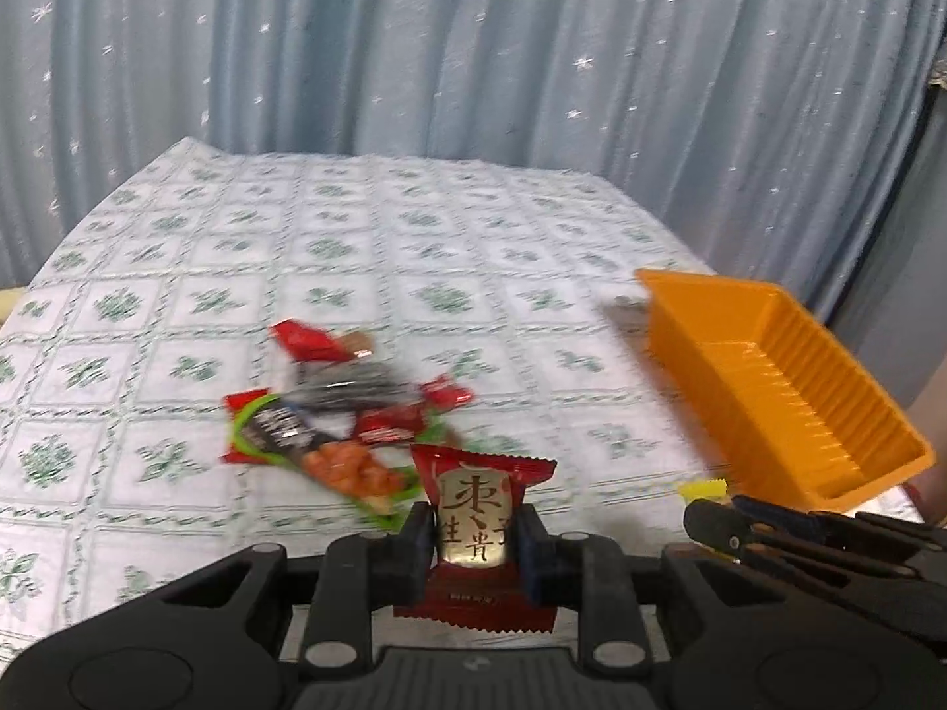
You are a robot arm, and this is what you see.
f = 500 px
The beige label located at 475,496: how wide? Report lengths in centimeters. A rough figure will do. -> roughly 2 cm
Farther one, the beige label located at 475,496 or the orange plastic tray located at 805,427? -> the orange plastic tray
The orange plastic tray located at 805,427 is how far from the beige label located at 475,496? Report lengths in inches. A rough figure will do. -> roughly 16 in
